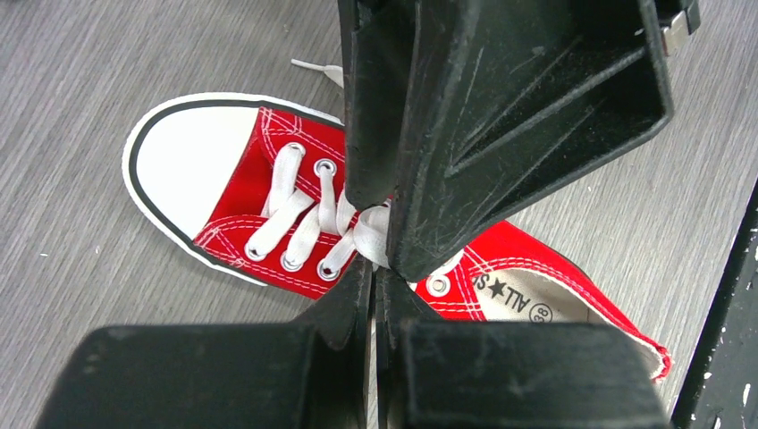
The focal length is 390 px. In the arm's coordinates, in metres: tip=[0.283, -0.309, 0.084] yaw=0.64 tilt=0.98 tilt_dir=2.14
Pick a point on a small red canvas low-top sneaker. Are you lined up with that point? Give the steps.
Small red canvas low-top sneaker: pixel (235, 155)
Where the gripper would land, going straight down: (359, 260)
Gap right in the picture ≈ -0.058 m
Gap up in the picture ≈ 0.047 m
Picture right, in the arm's axes = (cos(yaw), sin(yaw)) = (cos(0.64), sin(0.64)) = (0.802, 0.597)
Picture up, in the arm's axes = (-sin(yaw), cos(yaw)) = (-0.597, 0.802)
Move = gap right × picture right + gap up × picture up = -0.058 × (0.802, 0.597) + 0.047 × (-0.597, 0.802) = (-0.075, 0.003) m
Goal = tip + move = (0.283, -0.309) + (-0.075, 0.003) = (0.208, -0.306) m
Distance to move = √((-0.075)² + 0.003²) = 0.075 m
Lined up (within 0.02 m)? 0.075 ≥ 0.02, so no
